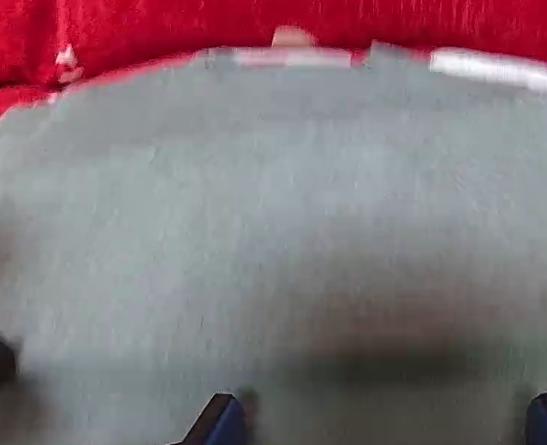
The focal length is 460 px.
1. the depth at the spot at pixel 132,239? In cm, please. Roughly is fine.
19 cm
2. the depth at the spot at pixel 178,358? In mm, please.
141 mm
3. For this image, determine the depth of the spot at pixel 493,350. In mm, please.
120 mm
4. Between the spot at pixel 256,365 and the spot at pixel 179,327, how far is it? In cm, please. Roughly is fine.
3 cm
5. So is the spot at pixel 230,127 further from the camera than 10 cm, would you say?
yes
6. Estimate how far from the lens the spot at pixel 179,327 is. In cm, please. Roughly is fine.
15 cm
